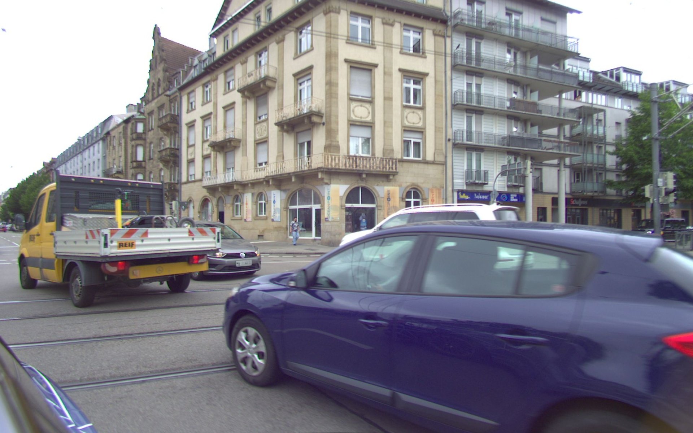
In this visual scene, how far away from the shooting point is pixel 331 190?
22.2 metres

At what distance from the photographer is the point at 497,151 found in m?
27.4

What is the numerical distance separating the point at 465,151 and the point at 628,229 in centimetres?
2570

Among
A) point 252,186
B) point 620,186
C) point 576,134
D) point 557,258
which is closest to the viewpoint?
point 557,258

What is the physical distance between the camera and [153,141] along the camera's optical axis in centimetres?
4396

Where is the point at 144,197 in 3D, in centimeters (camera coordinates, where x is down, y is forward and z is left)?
(-39, 797, 436)

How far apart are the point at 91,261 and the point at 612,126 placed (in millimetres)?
47627

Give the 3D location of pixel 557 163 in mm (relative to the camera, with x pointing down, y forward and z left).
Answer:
(-4962, 35442, -21298)

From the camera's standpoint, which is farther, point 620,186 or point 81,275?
point 620,186

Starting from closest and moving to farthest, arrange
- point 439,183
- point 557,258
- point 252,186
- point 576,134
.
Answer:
point 557,258
point 439,183
point 252,186
point 576,134

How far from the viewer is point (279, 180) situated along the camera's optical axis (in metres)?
25.8

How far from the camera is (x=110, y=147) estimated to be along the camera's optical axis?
5617 cm

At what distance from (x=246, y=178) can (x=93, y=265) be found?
935 inches

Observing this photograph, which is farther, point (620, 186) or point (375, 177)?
point (620, 186)

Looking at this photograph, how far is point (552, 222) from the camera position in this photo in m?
2.46

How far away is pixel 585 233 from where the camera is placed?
1880 mm

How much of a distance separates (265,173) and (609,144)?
3617 cm

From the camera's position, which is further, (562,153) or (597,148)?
(597,148)

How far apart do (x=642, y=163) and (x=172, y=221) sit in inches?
1569

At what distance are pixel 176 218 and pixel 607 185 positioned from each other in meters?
41.3

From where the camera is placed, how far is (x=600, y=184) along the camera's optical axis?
116ft

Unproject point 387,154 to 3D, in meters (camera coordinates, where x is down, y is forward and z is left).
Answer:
(-3.87, 23.58, -3.04)

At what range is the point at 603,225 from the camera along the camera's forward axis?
87.3 inches
